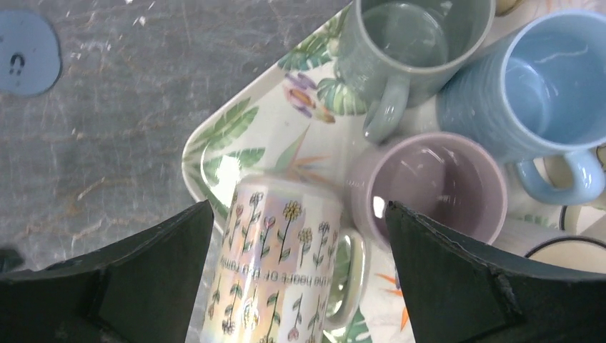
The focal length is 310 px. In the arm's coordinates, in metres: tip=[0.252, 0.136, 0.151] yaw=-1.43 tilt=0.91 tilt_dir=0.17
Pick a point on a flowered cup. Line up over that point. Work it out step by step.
Flowered cup: at (284, 234)
Going straight down, the gripper lands at: (302, 200)
Gap right in the image ≈ -0.011 m
Gap up in the image ≈ -0.022 m
Image right, in the arm's axes = (cos(yaw), sin(yaw)) = (cos(-1.43), sin(-1.43)) = (0.140, -0.990)
Image up, in the arm's axes = (-sin(yaw), cos(yaw)) = (0.990, 0.140)
Move = gap right × image right + gap up × image up = -0.011 × (0.140, -0.990) + (-0.022) × (0.990, 0.140) = (-0.023, 0.008) m
Goal = tip + move = (0.252, 0.136) + (-0.023, 0.008) = (0.229, 0.144) m
Distance to move = √((-0.023)² + 0.008²) = 0.024 m
Lined up already (within 0.02 m)? 0.024 ≥ 0.02, so no
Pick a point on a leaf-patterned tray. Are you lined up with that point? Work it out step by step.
Leaf-patterned tray: at (284, 128)
Going straight down, the gripper lands at: (302, 200)
Gap right in the image ≈ -0.019 m
Gap up in the image ≈ 0.061 m
Image right, in the arm's axes = (cos(yaw), sin(yaw)) = (cos(-1.43), sin(-1.43)) = (0.140, -0.990)
Image up, in the arm's axes = (-sin(yaw), cos(yaw)) = (0.990, 0.140)
Move = gap right × image right + gap up × image up = -0.019 × (0.140, -0.990) + 0.061 × (0.990, 0.140) = (0.058, 0.027) m
Goal = tip + move = (0.252, 0.136) + (0.058, 0.027) = (0.310, 0.163) m
Distance to move = √(0.058² + 0.027²) = 0.064 m
Lined up (within 0.02 m)? 0.064 ≥ 0.02, so no
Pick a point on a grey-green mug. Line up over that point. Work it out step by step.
Grey-green mug: at (409, 42)
Going straight down, the gripper lands at: (302, 200)
Gap right in the image ≈ 0.093 m
Gap up in the image ≈ 0.136 m
Image right, in the arm's axes = (cos(yaw), sin(yaw)) = (cos(-1.43), sin(-1.43)) = (0.140, -0.990)
Image up, in the arm's axes = (-sin(yaw), cos(yaw)) = (0.990, 0.140)
Move = gap right × image right + gap up × image up = 0.093 × (0.140, -0.990) + 0.136 × (0.990, 0.140) = (0.148, -0.073) m
Goal = tip + move = (0.252, 0.136) + (0.148, -0.073) = (0.400, 0.063) m
Distance to move = √(0.148² + (-0.073)²) = 0.165 m
Lined up already (within 0.02 m)? 0.165 ≥ 0.02, so no
